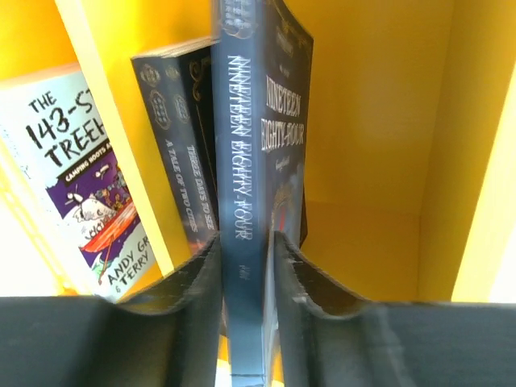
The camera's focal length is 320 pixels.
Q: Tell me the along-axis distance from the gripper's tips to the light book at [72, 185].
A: Still 0.083 m.
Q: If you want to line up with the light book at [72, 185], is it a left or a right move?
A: My answer: left.
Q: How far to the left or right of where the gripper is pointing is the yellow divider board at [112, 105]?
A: Best guess: 0.063 m to the left.
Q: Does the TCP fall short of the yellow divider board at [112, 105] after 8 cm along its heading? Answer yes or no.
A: No.
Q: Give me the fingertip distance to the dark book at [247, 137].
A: Approximately 0.060 m.
